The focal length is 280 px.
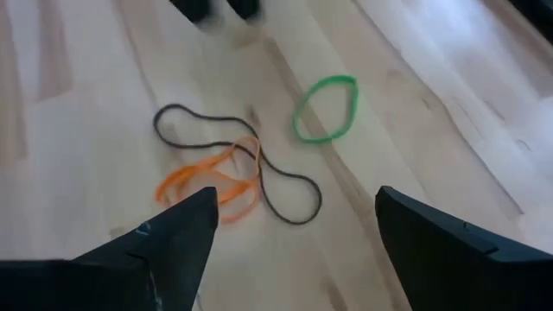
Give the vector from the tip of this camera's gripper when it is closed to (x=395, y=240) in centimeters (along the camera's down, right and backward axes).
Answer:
(1.0, 2.9, 1.7)

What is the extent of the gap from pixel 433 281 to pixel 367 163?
0.145 meters

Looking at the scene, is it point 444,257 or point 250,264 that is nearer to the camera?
point 444,257

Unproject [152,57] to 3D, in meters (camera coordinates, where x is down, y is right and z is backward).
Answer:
(-0.086, -0.109, -0.248)

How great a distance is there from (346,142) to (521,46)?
0.196 metres

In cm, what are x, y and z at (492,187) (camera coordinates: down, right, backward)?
(2.4, 16.2, -20.8)

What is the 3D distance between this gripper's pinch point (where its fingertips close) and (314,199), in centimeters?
9.7

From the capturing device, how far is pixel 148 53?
0.250 metres

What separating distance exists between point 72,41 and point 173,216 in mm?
266

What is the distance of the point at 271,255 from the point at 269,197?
0.130 feet

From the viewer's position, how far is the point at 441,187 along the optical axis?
0.207 metres

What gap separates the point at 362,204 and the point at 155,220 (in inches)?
6.29

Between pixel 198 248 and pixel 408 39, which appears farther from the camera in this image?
pixel 408 39

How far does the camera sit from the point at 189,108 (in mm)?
230

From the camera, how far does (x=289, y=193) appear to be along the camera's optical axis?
205 millimetres

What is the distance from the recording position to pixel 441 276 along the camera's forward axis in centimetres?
7.2

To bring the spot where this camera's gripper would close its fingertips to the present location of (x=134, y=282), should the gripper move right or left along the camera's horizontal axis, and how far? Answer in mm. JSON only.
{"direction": "left", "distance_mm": 37}

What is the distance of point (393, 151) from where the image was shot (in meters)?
0.218

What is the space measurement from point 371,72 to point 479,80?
9.3 centimetres

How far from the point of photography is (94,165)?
21.2cm

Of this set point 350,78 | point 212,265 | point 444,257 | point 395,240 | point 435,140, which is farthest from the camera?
point 350,78

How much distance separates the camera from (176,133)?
22.2 cm

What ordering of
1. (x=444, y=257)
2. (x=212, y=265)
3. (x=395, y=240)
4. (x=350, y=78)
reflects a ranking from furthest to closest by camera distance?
(x=350, y=78) → (x=212, y=265) → (x=395, y=240) → (x=444, y=257)

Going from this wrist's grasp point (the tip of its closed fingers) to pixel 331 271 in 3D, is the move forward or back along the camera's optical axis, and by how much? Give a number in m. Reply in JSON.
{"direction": "forward", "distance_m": 0.077}

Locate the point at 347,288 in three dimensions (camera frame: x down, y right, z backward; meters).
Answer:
(0.088, 0.047, -0.183)

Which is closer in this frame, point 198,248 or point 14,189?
point 198,248

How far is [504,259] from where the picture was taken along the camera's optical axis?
0.058 meters
